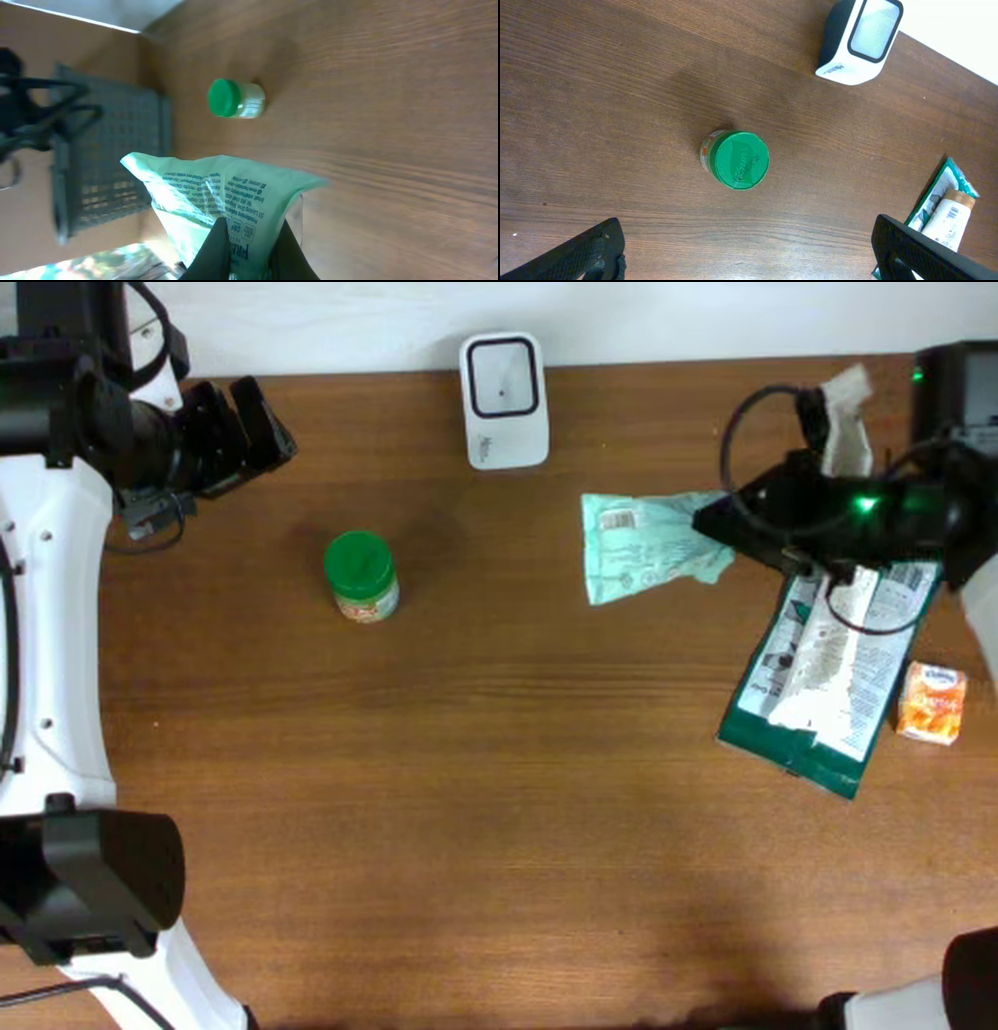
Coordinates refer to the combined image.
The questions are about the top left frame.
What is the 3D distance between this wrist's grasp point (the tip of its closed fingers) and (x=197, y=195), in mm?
26

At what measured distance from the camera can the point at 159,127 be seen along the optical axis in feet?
2.400

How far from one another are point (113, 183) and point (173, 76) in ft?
1.104

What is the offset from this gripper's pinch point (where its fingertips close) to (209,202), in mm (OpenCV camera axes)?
(-15, -9, 6)

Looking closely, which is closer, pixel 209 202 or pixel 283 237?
pixel 283 237

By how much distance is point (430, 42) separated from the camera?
11.06 inches

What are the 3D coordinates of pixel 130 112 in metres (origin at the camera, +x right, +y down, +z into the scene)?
(-0.309, -0.069, 0.667)

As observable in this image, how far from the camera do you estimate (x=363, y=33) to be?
1.101ft

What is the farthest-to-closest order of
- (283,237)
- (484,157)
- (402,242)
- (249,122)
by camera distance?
(249,122) → (402,242) → (484,157) → (283,237)

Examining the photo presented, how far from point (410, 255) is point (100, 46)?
1013 mm

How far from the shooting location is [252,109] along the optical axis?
44.8 centimetres

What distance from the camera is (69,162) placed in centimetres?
56.2

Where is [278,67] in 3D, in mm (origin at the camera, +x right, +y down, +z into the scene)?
(55, -127, 445)

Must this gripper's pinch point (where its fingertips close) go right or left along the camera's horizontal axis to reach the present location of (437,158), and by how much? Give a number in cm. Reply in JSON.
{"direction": "right", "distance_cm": 21.3}

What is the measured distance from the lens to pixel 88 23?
840 mm

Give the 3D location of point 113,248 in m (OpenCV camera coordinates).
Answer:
(-0.491, 0.402, 0.921)

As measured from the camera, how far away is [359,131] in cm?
34.3

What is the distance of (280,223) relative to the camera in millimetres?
76

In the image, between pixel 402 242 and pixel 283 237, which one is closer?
pixel 283 237

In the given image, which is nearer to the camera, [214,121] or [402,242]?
[402,242]

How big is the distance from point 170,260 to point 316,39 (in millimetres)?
736

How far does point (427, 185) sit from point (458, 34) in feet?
0.542

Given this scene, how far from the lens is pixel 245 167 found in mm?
95

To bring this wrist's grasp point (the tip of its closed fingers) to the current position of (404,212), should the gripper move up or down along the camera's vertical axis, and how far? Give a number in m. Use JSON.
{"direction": "down", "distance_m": 0.054}

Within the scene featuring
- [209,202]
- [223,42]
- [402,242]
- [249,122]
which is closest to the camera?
[209,202]

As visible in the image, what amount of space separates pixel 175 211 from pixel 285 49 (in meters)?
0.378

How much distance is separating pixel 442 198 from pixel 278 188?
0.286 metres
